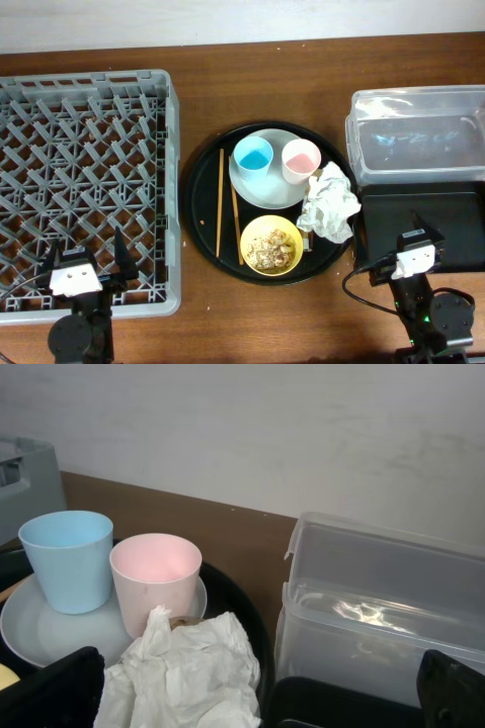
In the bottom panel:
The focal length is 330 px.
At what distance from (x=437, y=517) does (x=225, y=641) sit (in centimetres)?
48.0

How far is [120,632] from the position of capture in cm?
32.3

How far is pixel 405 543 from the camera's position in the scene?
363 mm

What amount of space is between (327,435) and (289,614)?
0.41 m

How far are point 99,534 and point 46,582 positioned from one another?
68 millimetres

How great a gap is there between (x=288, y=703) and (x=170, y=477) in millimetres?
501

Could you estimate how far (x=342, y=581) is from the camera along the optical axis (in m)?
0.41

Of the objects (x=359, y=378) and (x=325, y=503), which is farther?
(x=325, y=503)

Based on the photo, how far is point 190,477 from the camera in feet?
2.09

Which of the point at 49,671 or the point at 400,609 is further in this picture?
the point at 400,609

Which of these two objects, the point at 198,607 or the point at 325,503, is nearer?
the point at 198,607

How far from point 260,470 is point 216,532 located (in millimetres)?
150

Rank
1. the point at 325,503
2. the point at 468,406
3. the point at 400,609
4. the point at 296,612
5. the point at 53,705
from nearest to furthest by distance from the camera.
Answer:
the point at 53,705
the point at 296,612
the point at 400,609
the point at 468,406
the point at 325,503

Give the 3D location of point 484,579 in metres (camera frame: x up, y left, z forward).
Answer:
(-0.039, -0.276, 0.358)

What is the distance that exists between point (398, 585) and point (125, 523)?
1.342 feet

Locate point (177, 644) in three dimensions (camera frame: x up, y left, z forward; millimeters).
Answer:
(-74, 49, 250)

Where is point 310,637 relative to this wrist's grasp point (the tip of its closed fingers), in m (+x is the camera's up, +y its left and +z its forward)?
(-0.031, -0.044, 0.138)

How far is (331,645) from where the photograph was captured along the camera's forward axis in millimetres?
232

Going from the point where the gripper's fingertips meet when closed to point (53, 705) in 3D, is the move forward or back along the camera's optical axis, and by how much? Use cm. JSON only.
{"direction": "back", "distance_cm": 2.0}

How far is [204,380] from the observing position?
0.55 m

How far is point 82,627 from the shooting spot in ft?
1.06

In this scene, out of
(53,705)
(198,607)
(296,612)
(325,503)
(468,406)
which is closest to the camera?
(53,705)

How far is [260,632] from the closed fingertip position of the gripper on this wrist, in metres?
0.24

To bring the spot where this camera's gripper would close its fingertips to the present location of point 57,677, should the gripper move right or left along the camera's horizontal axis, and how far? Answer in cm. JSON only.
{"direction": "left", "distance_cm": 4.7}

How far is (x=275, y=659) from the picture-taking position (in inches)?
11.77

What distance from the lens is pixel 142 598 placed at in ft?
0.87

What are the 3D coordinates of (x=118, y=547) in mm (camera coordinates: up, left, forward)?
(-1, 107, 289)
